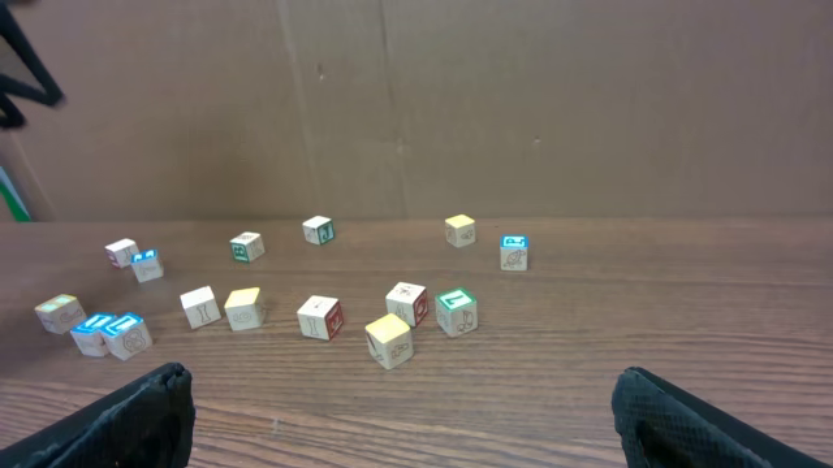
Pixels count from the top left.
Query: Farther from the gripper's fingertips: the pale cube at (198, 300) or the wooden cube at (385, 332)?
Result: The pale cube.
Query: quick one: does the blue-faced cube at (513, 242) have to move left or right to line up with the gripper?
Result: Left.
Query: As the frame is displayed, does the wooden cube at (385, 332) sit down or up from the blue-faced cube at (513, 242)?
Result: Down.
